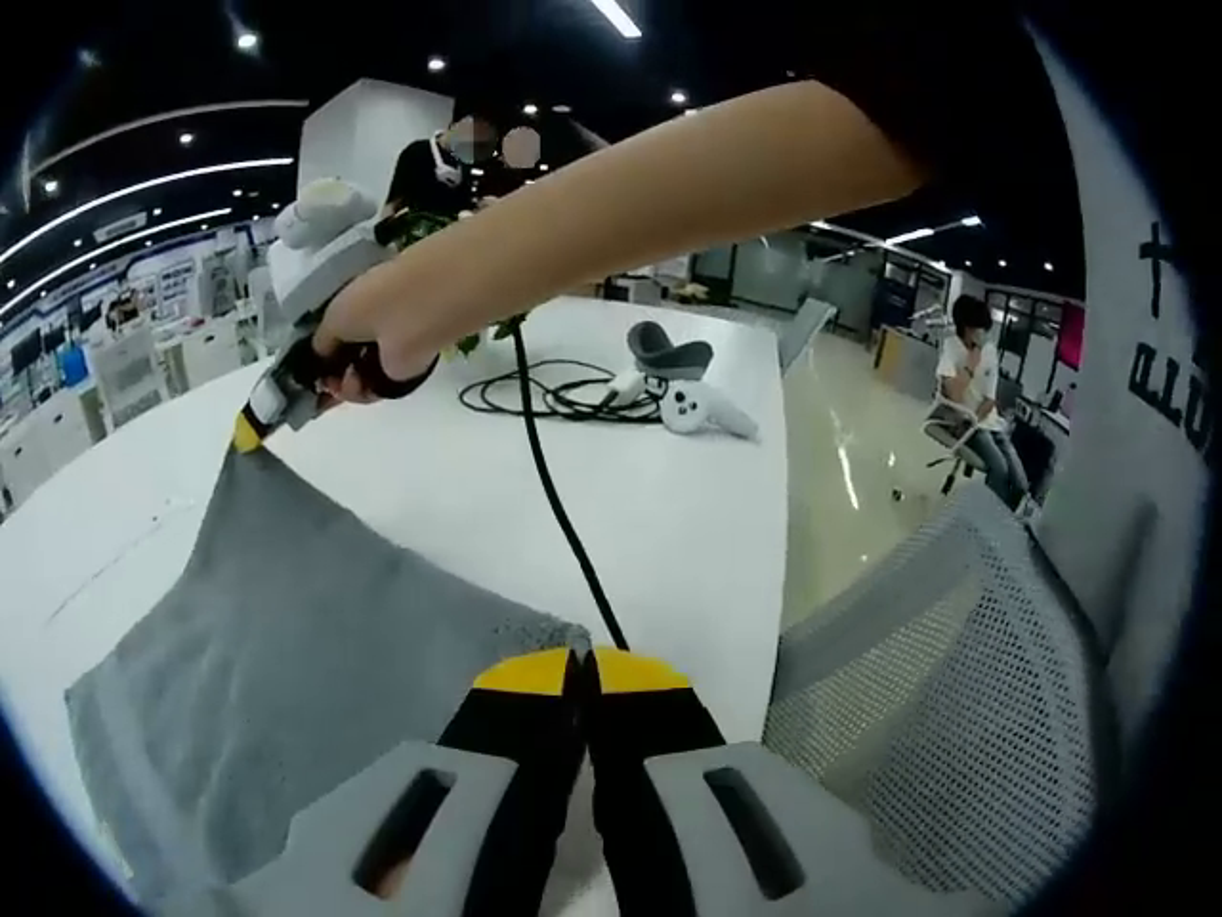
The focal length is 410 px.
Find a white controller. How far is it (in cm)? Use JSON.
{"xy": [694, 405], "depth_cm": 52.8}
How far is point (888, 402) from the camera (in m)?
3.736
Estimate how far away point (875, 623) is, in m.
0.190
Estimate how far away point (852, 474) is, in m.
2.312
